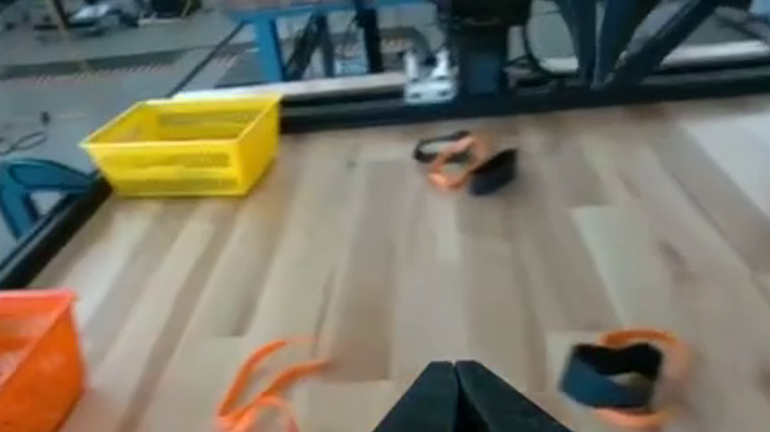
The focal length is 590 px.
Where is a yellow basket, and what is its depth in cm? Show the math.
Pixel: (189, 147)
Edges: (90, 153), (277, 144)
Size in pixels = √((277 − 90)² + (153 − 144)²) = 187 px
True size ≈ 16.1 cm
Depth = focal length × true size ÷ size in pixels = 590 × 16.1 ÷ 187 = 50.8 cm
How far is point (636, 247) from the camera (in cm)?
39.9
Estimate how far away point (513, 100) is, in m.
0.606
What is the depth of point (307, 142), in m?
0.607
